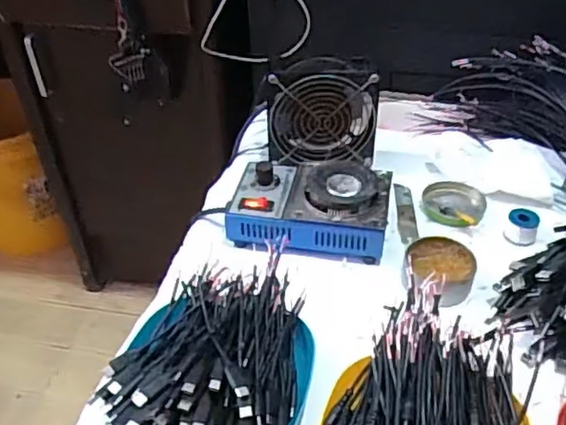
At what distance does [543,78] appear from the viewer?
726 millimetres

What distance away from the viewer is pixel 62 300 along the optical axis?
1.242 m

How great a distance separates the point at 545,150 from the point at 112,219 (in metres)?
0.789

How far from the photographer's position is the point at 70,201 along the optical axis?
1144 millimetres

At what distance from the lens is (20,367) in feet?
3.711

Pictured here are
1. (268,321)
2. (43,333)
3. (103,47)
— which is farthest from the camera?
(43,333)

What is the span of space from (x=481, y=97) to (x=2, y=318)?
0.972m

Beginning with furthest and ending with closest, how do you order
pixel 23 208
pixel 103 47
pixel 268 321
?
1. pixel 23 208
2. pixel 103 47
3. pixel 268 321

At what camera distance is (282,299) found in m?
0.492

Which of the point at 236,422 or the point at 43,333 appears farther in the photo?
the point at 43,333

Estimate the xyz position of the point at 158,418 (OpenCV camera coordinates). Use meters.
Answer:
(-0.079, 0.131, 0.396)

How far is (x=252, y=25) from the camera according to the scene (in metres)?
0.818

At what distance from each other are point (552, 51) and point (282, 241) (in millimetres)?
420

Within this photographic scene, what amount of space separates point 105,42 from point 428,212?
1.815 ft

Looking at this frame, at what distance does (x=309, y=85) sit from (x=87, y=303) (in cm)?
78.7

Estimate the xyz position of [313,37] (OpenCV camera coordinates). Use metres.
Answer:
(0.040, -0.226, 0.796)

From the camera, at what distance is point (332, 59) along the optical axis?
25.78 inches

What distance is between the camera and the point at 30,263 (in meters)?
1.320

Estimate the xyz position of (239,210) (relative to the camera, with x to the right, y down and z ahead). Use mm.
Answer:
(-41, -2, 581)

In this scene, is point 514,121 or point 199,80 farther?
point 199,80

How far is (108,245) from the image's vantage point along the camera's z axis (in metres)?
1.215

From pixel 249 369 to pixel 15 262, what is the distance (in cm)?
103.3

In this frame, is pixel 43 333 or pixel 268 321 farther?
pixel 43 333
